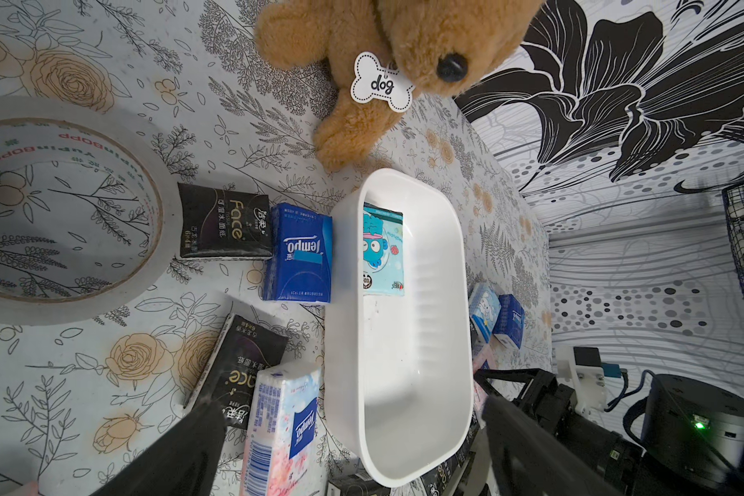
In this photo, which way should my eyes move to go from the black Face packet at (227, 225) to the tape roll, left or right? Answer: Left.
To put the black Face packet at (227, 225) dead centre, is aiming the camera a bit more to the left the correct fix? Answer: Yes.
